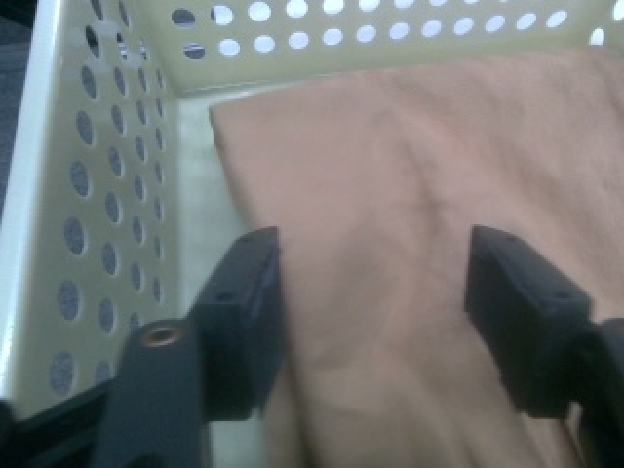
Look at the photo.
So how far away from us is the surface at (346, 334) in this picture in cm? Digits only.
11.0

Locate a tan cloth with one point.
(428, 166)

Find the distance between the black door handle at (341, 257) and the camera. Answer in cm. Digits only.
Not found

Give me the range from the camera to the surface at (595, 291). Answer in cm. Digits only.
12.6

